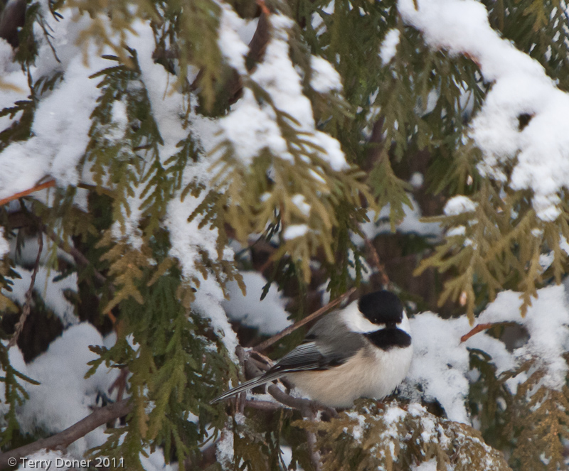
estimated width of the black capped chickadee: 50 millimeters
